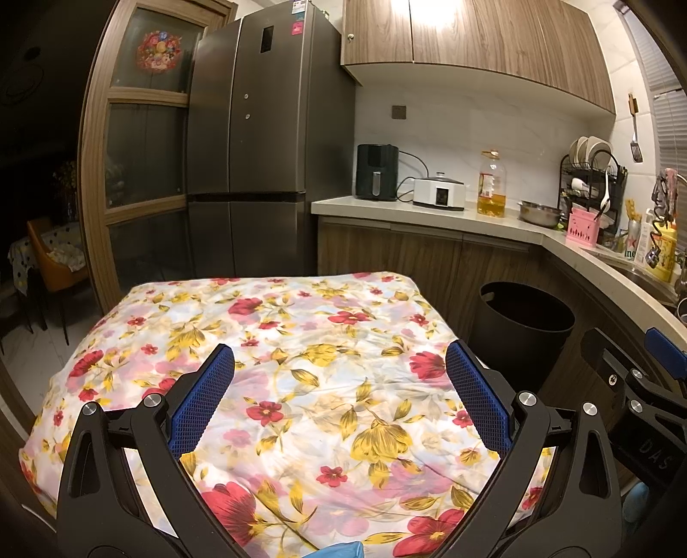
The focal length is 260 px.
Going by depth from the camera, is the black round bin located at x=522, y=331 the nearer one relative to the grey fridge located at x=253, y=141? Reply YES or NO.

YES

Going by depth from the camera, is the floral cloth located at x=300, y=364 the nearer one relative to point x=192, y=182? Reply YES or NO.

YES

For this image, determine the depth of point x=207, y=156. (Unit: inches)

41.7 in, roughly.

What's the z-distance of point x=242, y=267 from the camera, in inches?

Estimated at 46.7 in.

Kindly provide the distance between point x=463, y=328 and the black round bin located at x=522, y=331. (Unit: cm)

I'd say 76.2 cm.

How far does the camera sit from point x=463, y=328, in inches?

Its depth is about 41.2 in.

